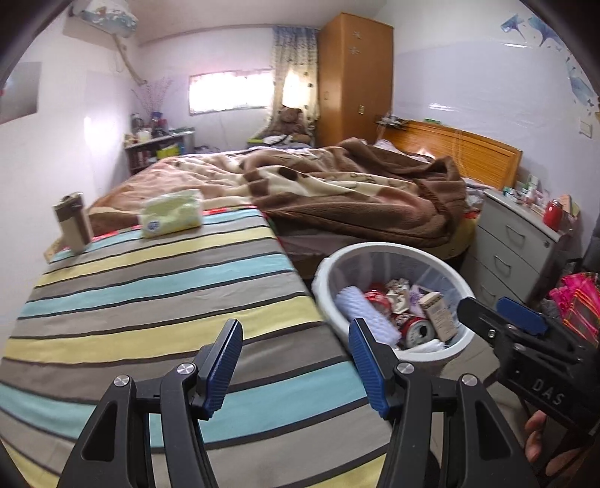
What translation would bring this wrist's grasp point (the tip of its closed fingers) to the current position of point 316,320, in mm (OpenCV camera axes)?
(22, 29, 123)

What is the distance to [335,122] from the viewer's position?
73.98 inches

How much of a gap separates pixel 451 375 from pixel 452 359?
2.201 feet

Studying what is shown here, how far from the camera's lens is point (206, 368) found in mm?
76

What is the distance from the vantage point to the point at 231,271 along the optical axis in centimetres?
32.0

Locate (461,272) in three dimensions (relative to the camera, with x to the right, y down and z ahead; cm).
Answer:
(75.9, 3.9, 87.1)

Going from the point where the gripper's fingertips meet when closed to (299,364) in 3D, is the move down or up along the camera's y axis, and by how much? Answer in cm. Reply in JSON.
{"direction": "down", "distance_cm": 6.1}

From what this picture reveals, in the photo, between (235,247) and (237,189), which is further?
(237,189)

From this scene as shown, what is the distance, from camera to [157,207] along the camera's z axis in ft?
1.337

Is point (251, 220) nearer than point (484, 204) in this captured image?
Yes

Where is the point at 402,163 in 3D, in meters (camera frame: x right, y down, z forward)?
(0.518, -0.493, 0.973)

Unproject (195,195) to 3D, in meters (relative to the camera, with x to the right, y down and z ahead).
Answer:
(-0.213, -0.142, 0.434)

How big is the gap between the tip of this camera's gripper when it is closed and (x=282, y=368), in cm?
9.7

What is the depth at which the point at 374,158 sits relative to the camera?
39.70 inches

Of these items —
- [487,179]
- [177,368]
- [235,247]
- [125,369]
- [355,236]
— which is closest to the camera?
[177,368]

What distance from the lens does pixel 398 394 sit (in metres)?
0.064

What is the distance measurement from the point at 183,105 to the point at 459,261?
9.550 feet

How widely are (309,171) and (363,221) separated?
0.465 meters

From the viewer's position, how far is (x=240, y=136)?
233.2cm

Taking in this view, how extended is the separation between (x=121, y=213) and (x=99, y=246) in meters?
0.246

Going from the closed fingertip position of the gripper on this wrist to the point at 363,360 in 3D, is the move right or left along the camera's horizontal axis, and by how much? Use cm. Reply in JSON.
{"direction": "right", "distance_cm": 2.8}

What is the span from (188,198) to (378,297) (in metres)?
0.407

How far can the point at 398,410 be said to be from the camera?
0.058 meters

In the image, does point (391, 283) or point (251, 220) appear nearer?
point (391, 283)

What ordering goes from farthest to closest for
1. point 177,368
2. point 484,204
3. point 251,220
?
point 484,204, point 251,220, point 177,368

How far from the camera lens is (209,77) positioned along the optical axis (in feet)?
5.987

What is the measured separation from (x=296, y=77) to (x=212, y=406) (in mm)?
2876
